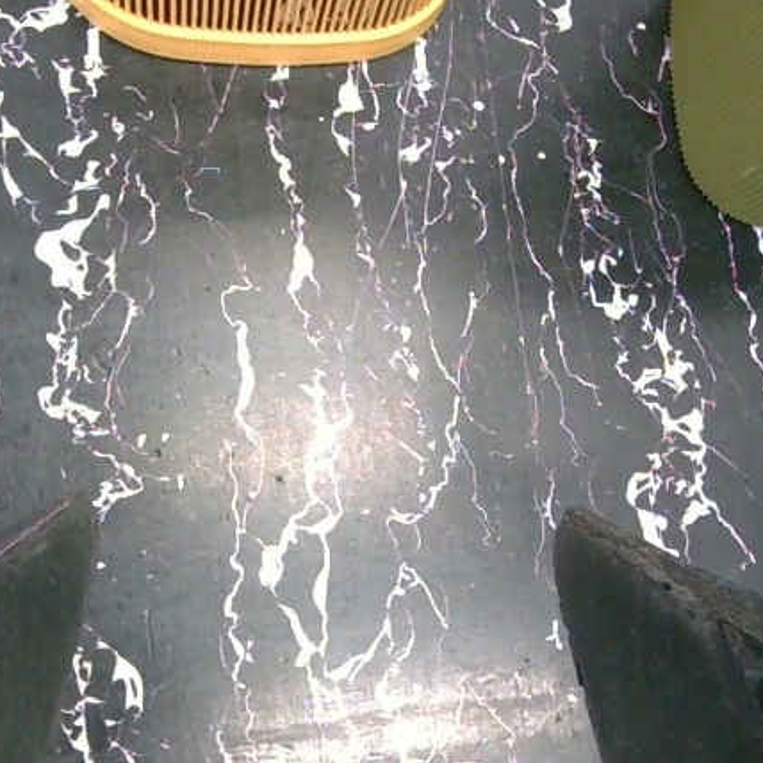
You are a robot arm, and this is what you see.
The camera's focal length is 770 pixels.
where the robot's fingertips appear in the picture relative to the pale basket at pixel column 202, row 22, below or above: Below.
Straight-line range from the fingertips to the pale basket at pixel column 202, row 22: 14.0 inches.
